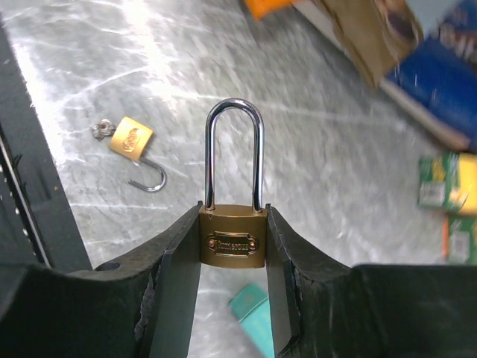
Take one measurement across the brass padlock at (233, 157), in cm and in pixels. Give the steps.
Physical size ≈ 7.9 cm
Edges: (233, 98), (233, 267)
Size in the image = 267 − 98 = 169 px
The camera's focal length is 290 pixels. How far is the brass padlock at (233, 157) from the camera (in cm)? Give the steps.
Distance from the camera = focal length × physical size / size in the image = 290 × 7.9 / 169 = 13.6 cm
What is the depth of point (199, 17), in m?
0.333
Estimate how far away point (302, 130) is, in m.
0.369
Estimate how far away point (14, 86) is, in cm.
27.5
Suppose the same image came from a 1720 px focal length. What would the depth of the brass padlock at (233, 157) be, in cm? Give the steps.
Distance from the camera = focal length × physical size / size in the image = 1720 × 7.9 / 169 = 80.4 cm
